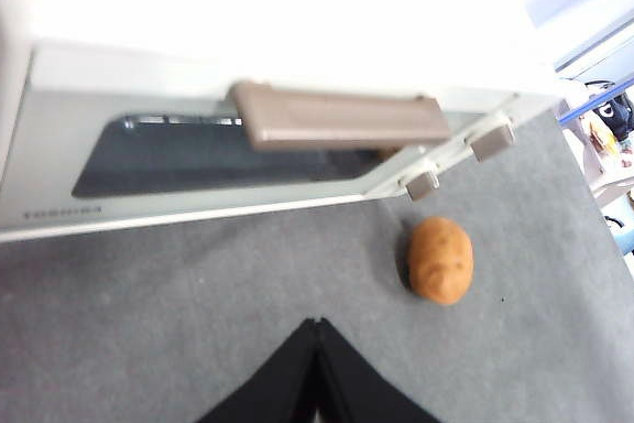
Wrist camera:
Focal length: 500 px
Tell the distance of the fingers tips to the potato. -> 362 mm
